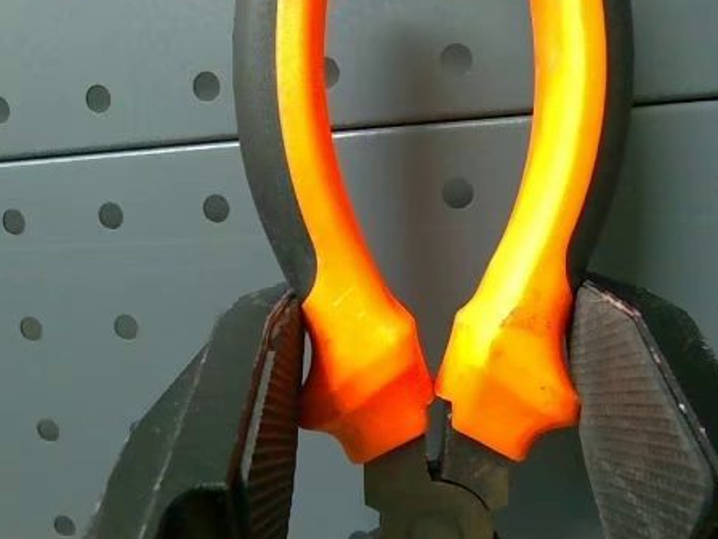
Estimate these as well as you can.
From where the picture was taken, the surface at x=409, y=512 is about 9.0 centimeters away.
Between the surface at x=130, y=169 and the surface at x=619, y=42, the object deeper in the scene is the surface at x=130, y=169.
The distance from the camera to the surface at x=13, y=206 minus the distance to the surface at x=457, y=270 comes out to 2.1 centimeters.
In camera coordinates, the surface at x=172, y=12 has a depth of 13.5 centimeters.
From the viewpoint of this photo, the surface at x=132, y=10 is 13.7 centimeters away.
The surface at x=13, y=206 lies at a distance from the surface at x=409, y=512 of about 12.1 centimeters.
